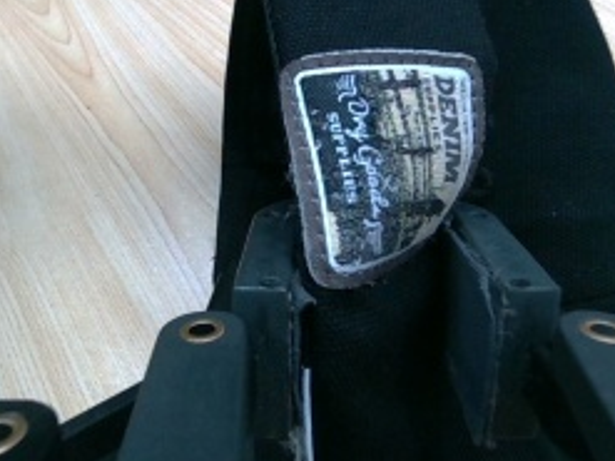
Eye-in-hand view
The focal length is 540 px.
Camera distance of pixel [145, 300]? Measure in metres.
0.207
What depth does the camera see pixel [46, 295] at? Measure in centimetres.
20.8
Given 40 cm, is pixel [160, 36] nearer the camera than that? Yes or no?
yes
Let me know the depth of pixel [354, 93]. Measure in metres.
0.083
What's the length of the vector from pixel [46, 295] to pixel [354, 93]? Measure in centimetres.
17.0
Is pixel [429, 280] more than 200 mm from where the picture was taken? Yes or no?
no
